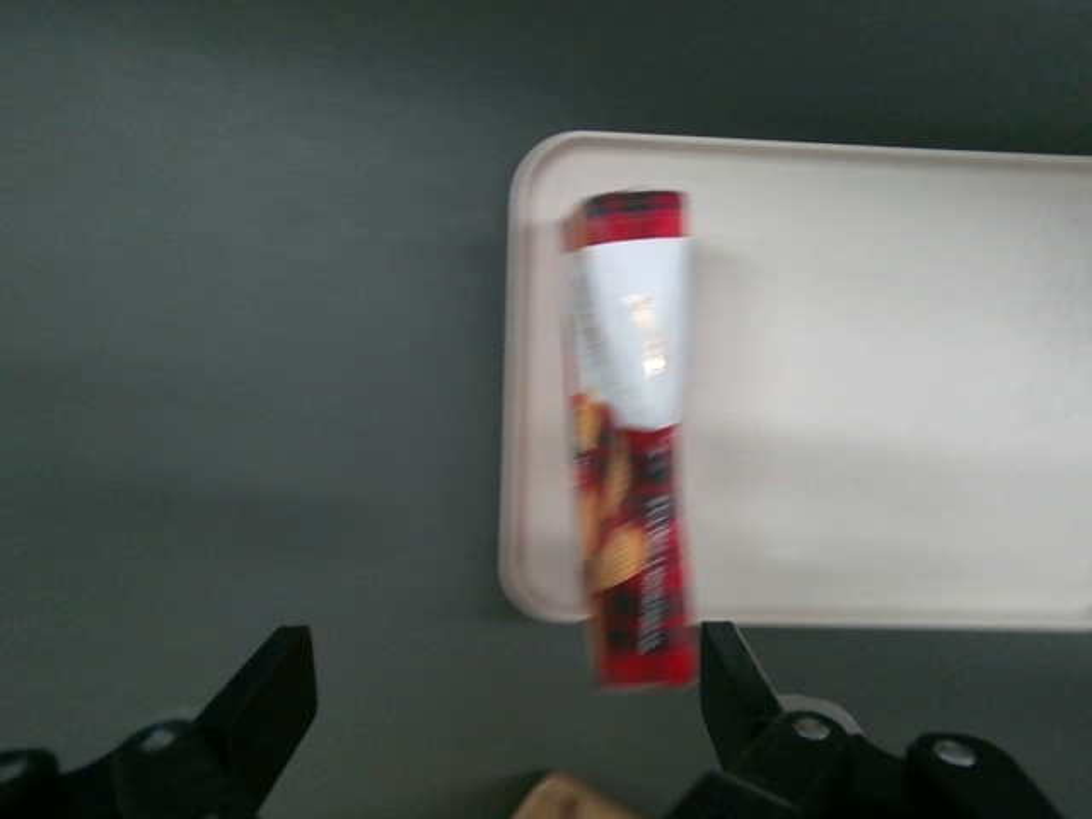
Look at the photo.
In a right-to-left scan of the image, is the tray at (888, 377) met after or before the midpoint?
[A] after [B] before
-> B
Is the strip of image to the left of the tray at (888, 377) narrower than the strip to its right?
[A] yes [B] no
-> B
